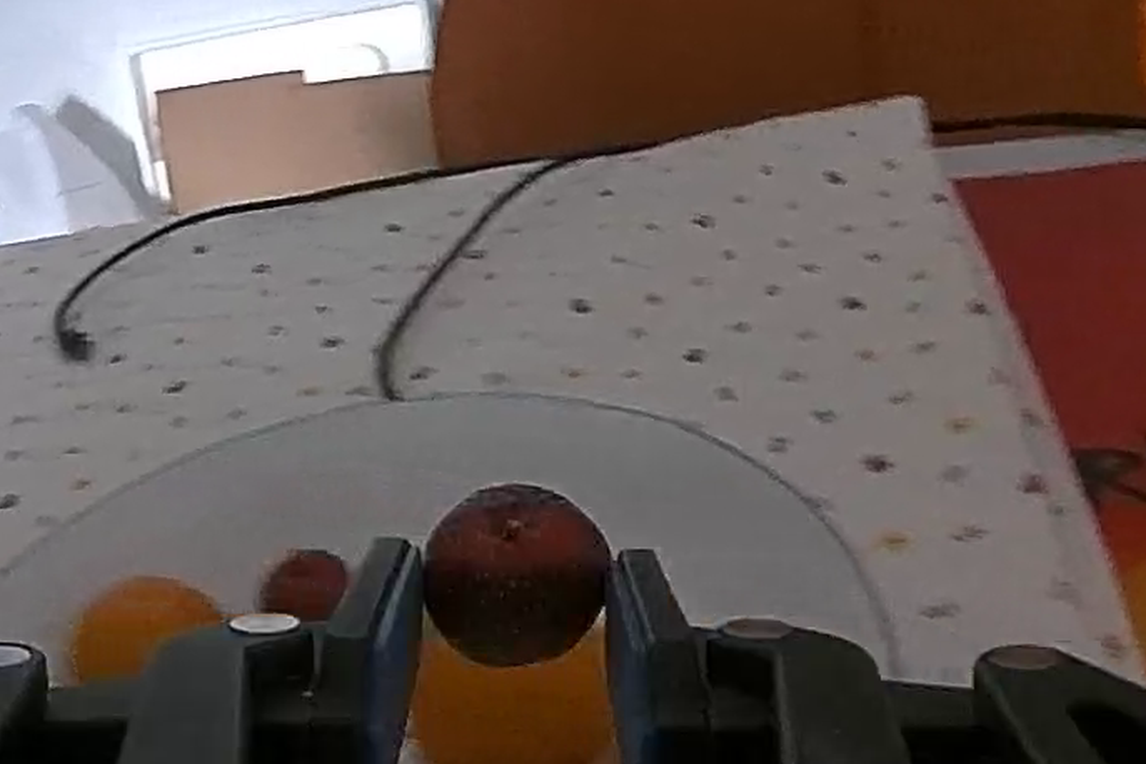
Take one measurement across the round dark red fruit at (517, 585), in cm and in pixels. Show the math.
Actual size ≈ 1.9 cm
Opposite edges: (517, 486), (517, 664)
Size in pixels = 664 - 486 = 178 px
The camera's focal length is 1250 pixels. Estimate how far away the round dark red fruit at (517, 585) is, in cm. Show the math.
Distance = focal length × actual size / size in pixels = 1250 × 1.9 / 178 = 13.3 cm
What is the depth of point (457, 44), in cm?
66.1
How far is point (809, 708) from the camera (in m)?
0.08
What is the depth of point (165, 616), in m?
0.26
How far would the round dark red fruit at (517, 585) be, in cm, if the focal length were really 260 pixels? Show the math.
Distance = focal length × actual size / size in pixels = 260 × 1.9 / 178 = 2.8 cm
